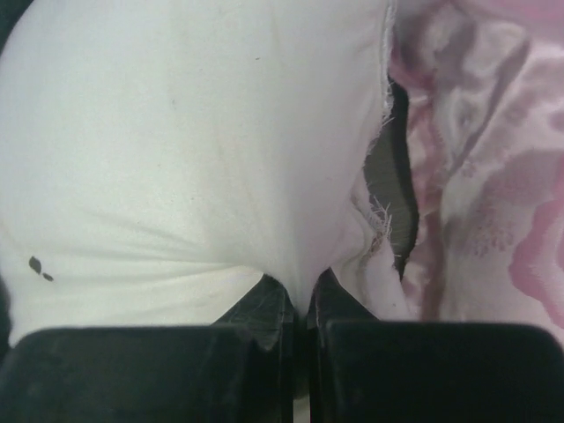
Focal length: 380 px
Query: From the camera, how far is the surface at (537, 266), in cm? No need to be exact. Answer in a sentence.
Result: The surface at (537, 266) is at a depth of 19 cm.
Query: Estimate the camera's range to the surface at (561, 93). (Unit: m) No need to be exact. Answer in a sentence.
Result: In camera coordinates, the surface at (561, 93) has a depth of 0.18 m.
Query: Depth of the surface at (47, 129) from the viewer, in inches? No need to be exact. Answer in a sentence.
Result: The surface at (47, 129) appears at a camera distance of 8 in.
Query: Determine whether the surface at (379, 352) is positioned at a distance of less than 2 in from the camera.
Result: yes
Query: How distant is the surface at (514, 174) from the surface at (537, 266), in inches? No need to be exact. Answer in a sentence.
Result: In the real scene, the surface at (537, 266) and the surface at (514, 174) are separated by 2 in, point to point.
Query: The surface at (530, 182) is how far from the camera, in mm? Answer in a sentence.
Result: In this image, the depth of the surface at (530, 182) is roughly 196 mm.
